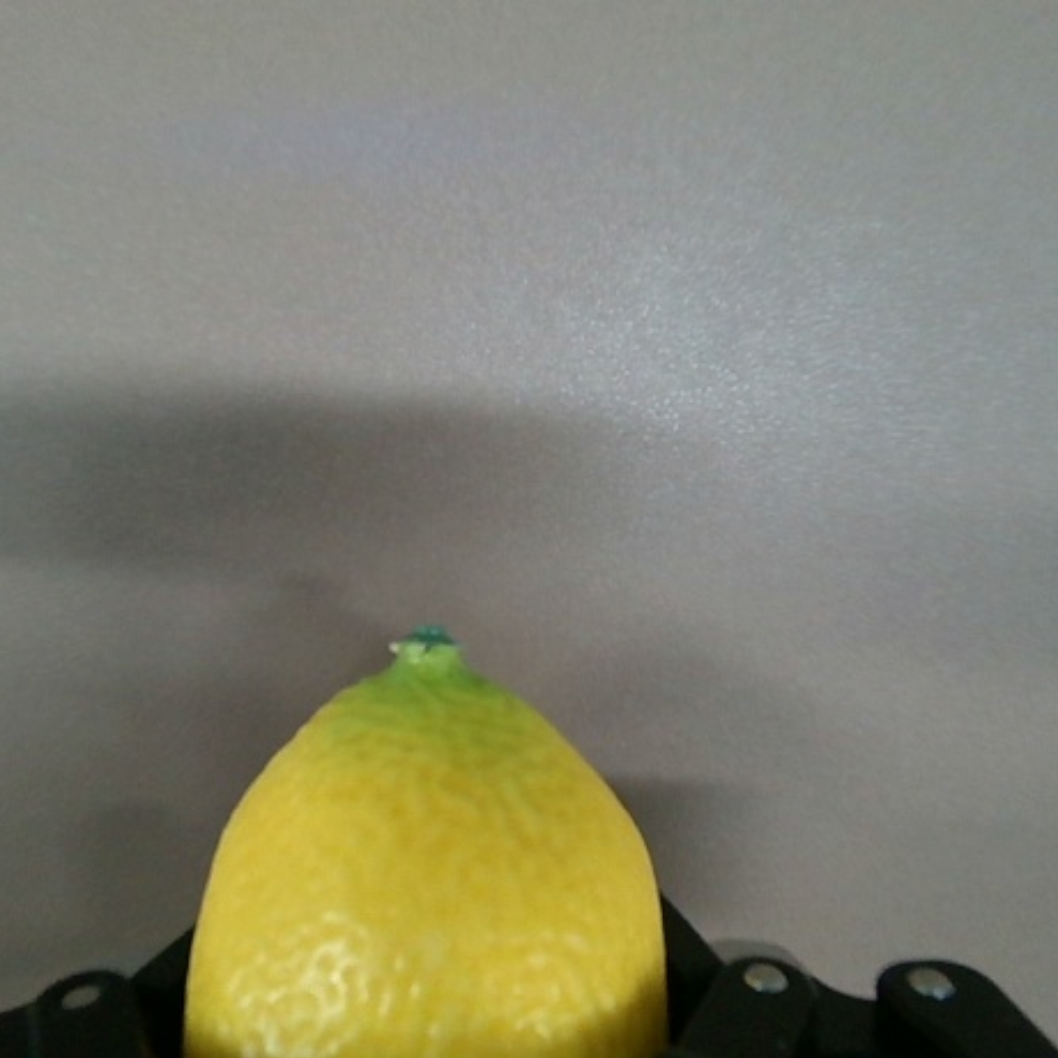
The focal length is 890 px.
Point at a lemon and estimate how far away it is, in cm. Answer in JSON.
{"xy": [431, 930], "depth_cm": 8.9}
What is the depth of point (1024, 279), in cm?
16.1
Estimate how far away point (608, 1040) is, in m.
0.09
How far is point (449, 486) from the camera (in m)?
0.17
